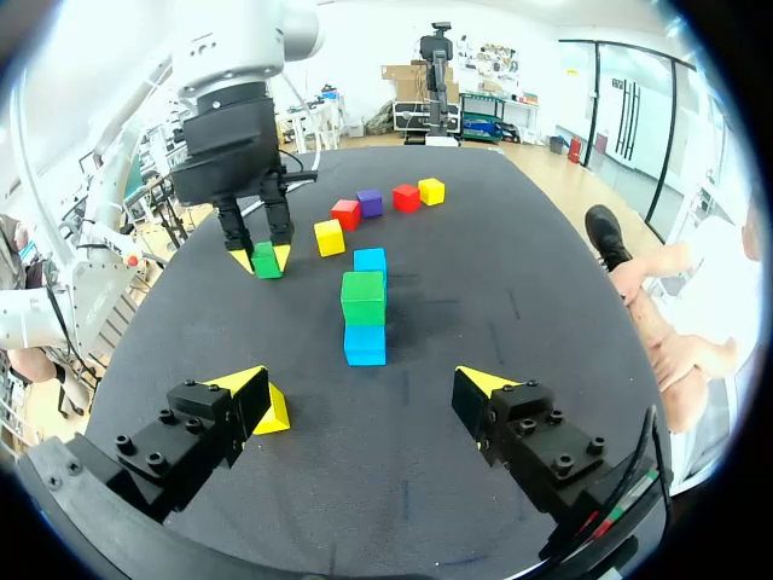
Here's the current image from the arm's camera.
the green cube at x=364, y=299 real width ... 3.0 centimetres.
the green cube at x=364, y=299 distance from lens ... 17.4 centimetres.
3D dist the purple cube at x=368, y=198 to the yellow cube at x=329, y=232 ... 8.9 centimetres.
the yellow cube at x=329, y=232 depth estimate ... 28.8 centimetres.
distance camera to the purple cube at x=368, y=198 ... 33.9 centimetres.
